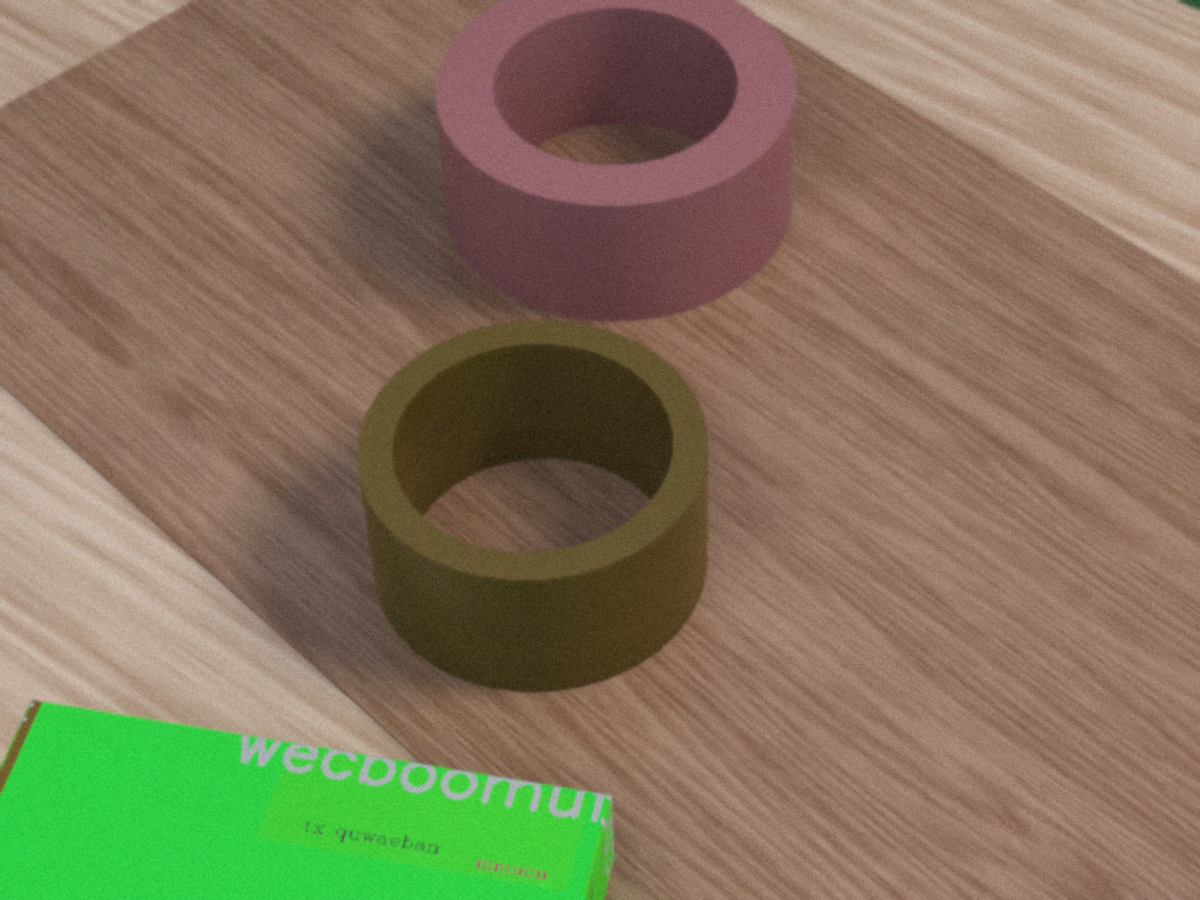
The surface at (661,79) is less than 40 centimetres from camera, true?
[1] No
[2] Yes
[1]
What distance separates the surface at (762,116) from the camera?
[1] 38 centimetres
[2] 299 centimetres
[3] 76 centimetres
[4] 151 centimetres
[3]
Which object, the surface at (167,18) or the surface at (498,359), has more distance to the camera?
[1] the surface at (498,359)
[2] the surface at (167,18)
[2]
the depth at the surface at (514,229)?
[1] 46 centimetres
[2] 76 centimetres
[2]
